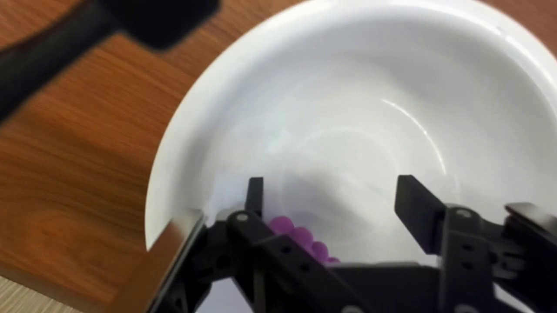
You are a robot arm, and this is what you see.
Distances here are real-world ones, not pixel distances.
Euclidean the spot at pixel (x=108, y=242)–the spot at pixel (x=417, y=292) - 206 mm
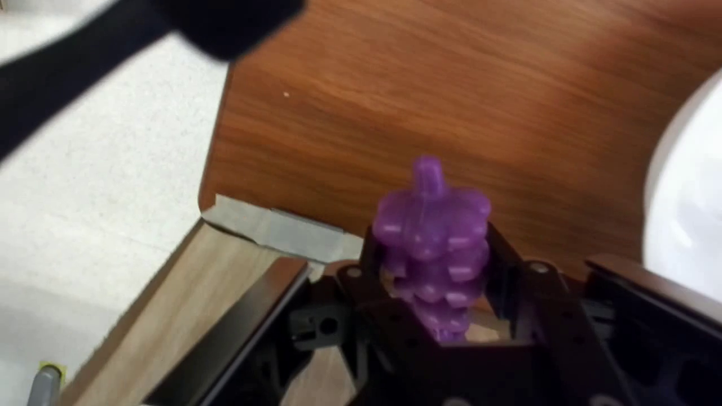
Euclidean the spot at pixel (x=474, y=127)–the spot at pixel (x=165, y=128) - 940 mm
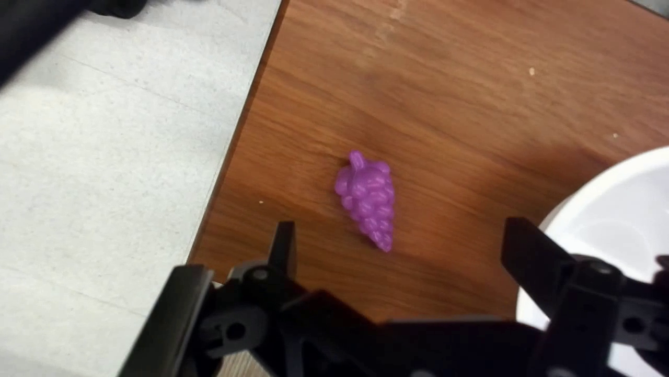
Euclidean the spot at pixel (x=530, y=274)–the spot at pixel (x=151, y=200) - 1062 mm
